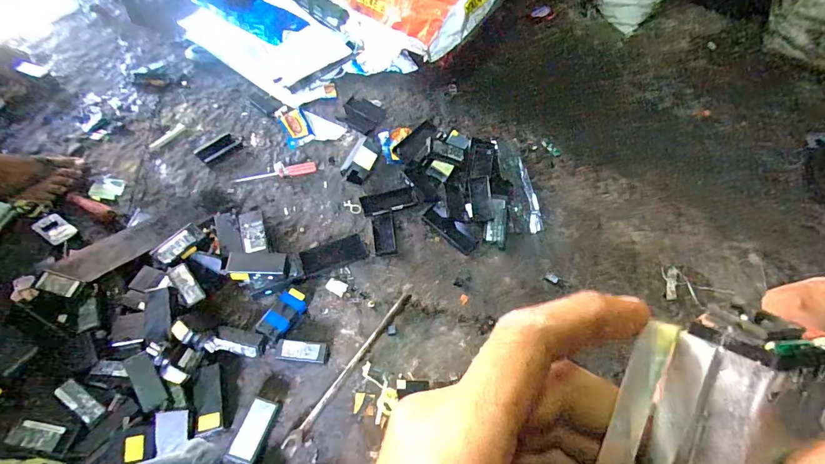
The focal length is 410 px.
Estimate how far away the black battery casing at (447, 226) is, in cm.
87.4
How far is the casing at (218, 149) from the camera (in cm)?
97.3
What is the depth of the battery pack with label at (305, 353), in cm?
72.3
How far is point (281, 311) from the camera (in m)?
0.739
